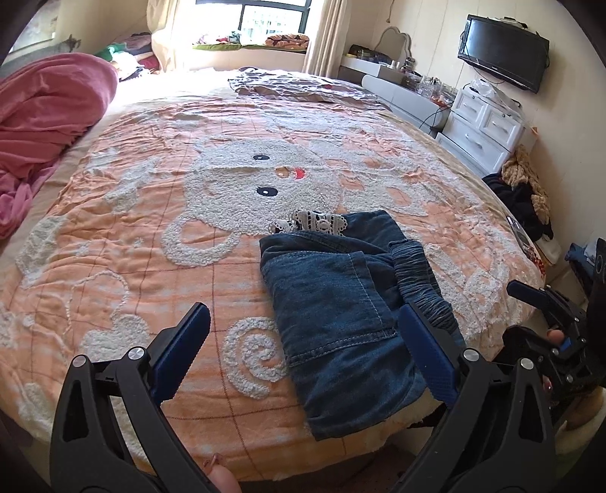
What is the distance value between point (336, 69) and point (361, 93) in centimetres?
178.8

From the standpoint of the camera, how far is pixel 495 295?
261mm

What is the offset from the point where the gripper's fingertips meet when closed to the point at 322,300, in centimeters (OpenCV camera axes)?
(1.5, 1.0, 4.6)

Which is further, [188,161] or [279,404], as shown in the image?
[188,161]

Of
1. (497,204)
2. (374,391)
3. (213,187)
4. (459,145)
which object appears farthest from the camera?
(459,145)

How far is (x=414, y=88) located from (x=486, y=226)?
6.642 feet

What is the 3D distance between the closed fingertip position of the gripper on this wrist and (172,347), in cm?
7.6

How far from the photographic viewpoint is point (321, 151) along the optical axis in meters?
0.47

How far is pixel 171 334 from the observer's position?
3.16 inches

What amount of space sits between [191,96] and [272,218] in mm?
788

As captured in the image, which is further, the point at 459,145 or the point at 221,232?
the point at 459,145

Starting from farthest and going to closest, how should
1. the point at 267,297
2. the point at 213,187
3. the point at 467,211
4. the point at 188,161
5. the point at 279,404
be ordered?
1. the point at 467,211
2. the point at 188,161
3. the point at 213,187
4. the point at 267,297
5. the point at 279,404

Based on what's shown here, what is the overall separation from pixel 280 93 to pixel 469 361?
96.1 centimetres

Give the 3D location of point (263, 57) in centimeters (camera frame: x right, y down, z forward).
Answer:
(-47.1, -218.5, 210.7)

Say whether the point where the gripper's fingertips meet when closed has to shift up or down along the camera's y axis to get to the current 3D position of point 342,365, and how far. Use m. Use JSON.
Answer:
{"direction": "down", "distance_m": 0.047}

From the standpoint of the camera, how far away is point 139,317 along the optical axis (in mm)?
175

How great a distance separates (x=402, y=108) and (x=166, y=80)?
178.6 centimetres

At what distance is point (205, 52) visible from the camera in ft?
6.00

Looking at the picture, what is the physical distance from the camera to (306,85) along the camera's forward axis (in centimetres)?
99.9

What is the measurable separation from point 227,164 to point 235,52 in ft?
8.77

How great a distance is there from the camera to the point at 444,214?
396 millimetres

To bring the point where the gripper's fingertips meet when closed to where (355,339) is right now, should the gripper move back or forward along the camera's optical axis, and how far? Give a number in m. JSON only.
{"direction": "forward", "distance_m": 0.022}

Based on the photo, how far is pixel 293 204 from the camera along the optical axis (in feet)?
1.08

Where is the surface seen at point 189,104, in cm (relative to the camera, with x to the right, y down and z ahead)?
(-38.1, -46.4, 62.0)

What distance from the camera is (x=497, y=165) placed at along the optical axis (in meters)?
0.97

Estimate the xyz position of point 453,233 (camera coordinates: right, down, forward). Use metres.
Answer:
(0.273, -0.017, 0.362)

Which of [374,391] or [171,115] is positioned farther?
[171,115]
